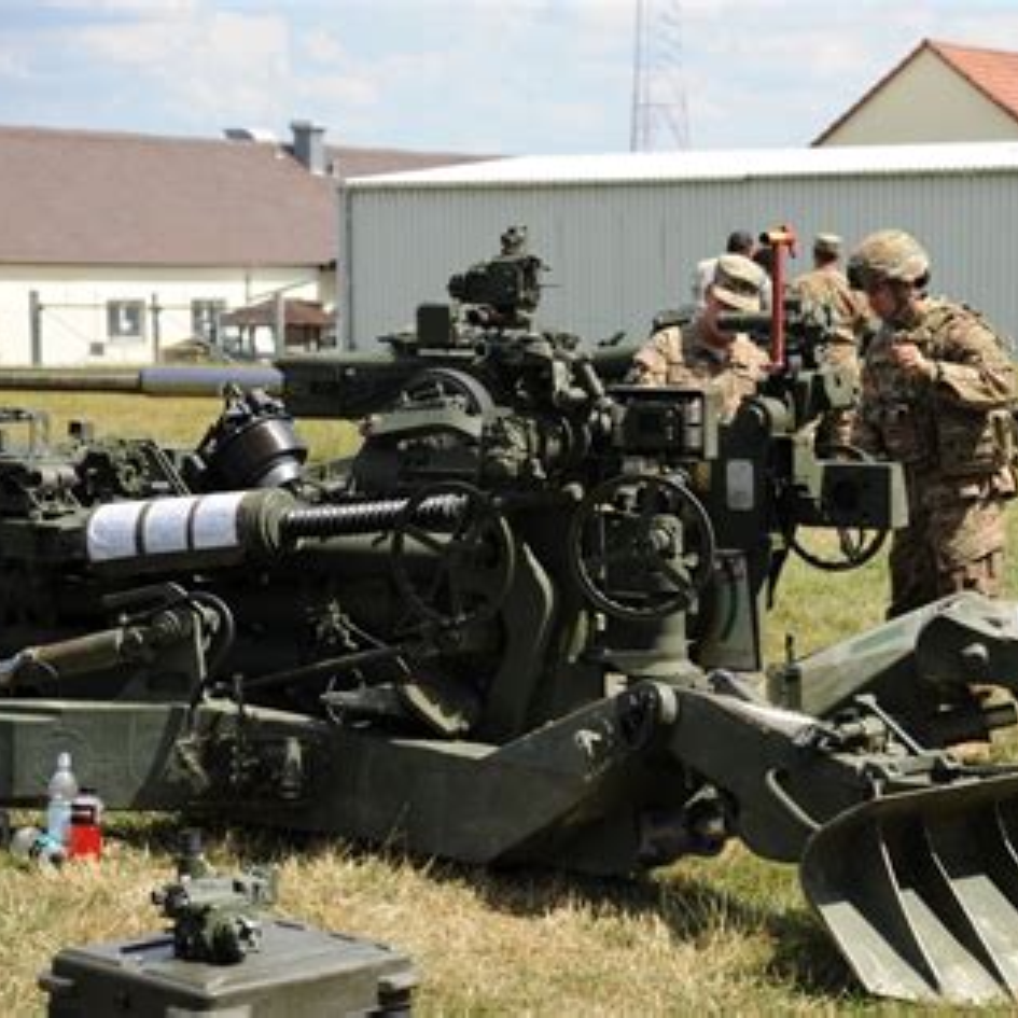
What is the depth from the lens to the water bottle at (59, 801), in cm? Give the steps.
Opposite edges: (70, 753), (50, 847)
Actual size across the line of sight ≈ 28.7 cm
Size in the image = √((70 − 50)² + (847 − 753)²) = 96 px
Focal length ≈ 2580 px
Distance from the camera = focal length × actual size / size in the image = 2580 × 28.7 / 96 = 771.3 cm
